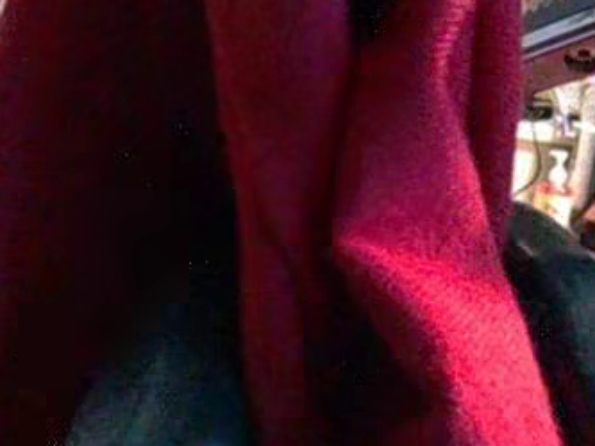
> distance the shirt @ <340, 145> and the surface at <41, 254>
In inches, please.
My estimate is 1.5 inches.
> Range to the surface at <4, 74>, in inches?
Looks like 2.9 inches.
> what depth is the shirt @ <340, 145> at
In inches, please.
Roughly 2.4 inches.
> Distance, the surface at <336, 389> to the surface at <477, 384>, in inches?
About 0.5 inches.
